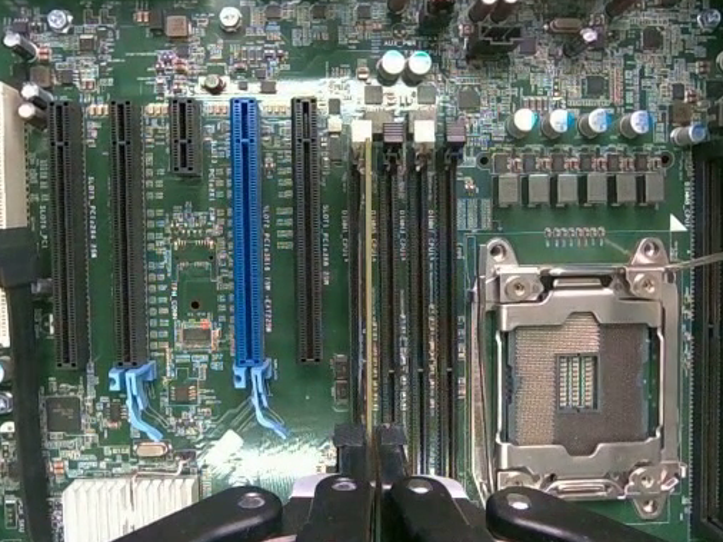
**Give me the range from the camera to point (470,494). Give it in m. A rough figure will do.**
0.21 meters.

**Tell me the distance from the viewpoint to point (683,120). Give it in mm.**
207 millimeters.

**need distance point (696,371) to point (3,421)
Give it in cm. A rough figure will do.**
25 centimeters.

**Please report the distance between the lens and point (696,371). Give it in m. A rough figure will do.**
0.21 meters.

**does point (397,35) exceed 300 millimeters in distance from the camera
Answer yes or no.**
No.

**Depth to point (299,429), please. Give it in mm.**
202 millimeters.

